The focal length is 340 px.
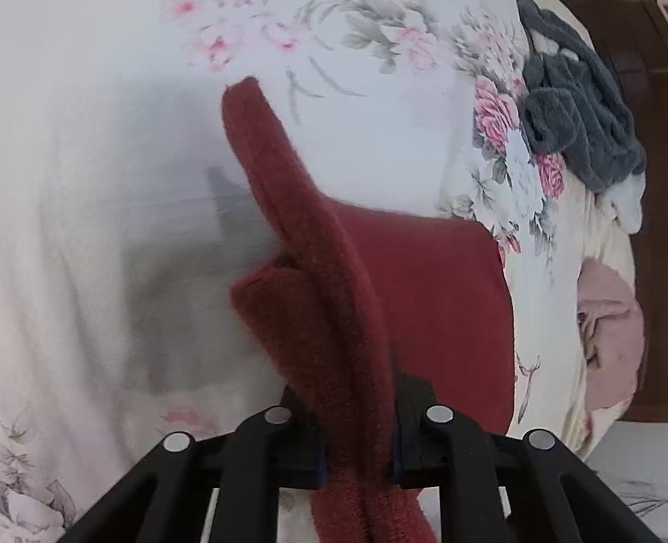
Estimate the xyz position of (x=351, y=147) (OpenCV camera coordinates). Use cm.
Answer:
(1.8, -13.4, 34.5)

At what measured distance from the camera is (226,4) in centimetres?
26.7

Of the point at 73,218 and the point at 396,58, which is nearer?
the point at 73,218

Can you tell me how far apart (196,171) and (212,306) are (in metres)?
0.11

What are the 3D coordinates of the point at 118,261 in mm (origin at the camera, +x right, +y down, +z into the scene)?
(-165, -7, 216)

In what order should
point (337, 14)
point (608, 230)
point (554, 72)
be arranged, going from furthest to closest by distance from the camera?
point (608, 230) > point (554, 72) > point (337, 14)

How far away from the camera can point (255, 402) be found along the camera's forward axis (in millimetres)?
260

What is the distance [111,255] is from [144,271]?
30 millimetres

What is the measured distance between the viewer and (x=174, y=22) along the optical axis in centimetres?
23.8

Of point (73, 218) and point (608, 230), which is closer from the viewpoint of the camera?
point (73, 218)

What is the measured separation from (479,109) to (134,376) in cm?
57.2

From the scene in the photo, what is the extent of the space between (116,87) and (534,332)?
69.9cm

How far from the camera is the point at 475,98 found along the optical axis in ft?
1.50

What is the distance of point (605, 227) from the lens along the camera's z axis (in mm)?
691

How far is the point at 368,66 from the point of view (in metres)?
0.36

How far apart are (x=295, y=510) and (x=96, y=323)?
0.804 ft

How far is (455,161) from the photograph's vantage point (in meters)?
0.42

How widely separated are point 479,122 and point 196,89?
417 millimetres

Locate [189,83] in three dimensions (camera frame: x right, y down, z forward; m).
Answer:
(-0.137, -0.172, 0.253)

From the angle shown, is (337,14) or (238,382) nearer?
(238,382)

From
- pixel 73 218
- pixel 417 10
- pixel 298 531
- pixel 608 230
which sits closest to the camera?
pixel 73 218

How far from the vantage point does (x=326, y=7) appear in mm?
332

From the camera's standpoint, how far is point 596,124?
0.59m
